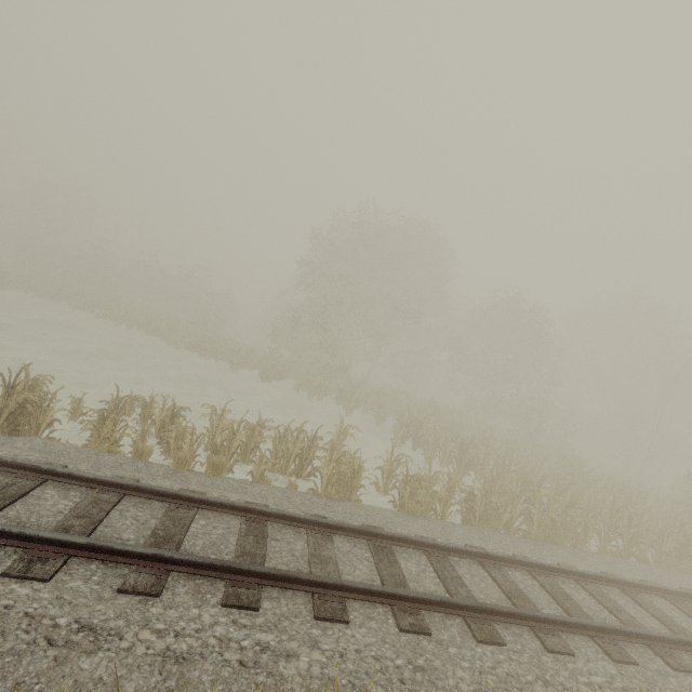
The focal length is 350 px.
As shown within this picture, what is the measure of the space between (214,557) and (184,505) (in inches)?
51.2

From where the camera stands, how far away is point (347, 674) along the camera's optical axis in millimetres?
4102

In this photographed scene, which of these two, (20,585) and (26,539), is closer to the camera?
(20,585)

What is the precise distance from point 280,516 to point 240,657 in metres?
2.54

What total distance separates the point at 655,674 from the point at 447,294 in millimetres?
26995

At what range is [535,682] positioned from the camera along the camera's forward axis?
4.71 meters

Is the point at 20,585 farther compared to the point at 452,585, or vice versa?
the point at 452,585

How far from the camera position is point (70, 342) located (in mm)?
20266

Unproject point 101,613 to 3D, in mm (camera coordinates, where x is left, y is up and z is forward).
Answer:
(2715, -2967, 3836)

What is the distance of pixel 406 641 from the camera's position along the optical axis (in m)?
4.65

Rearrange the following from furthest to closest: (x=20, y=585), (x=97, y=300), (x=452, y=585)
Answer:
(x=97, y=300) → (x=452, y=585) → (x=20, y=585)

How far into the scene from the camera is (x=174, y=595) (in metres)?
4.30

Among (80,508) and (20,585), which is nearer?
(20,585)

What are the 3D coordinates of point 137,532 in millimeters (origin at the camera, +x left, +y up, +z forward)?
(3107, -2784, 5164)

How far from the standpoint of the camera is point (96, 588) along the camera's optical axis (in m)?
4.08

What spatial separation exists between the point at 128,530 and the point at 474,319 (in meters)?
30.5

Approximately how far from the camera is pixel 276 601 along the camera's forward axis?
4.66 metres

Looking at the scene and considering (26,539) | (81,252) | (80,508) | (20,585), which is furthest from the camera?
(81,252)

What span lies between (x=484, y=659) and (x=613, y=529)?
10.1 meters

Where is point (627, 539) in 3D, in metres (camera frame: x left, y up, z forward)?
(-8.99, -6.16, 11.05)

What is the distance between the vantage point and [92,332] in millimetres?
24766

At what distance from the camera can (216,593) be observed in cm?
452
